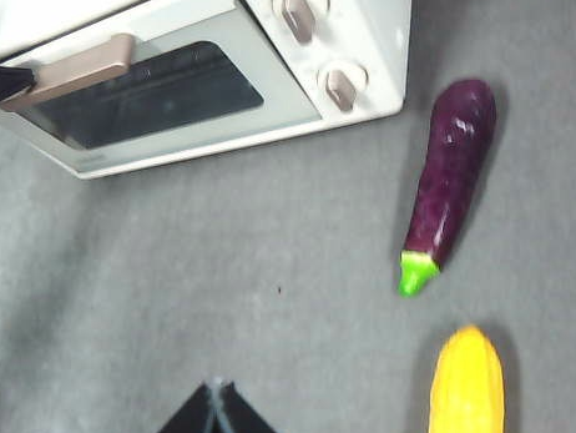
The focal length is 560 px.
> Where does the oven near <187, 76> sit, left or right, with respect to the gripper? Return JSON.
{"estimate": "left"}
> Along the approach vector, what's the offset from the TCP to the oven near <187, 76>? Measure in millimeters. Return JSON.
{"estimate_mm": 366}
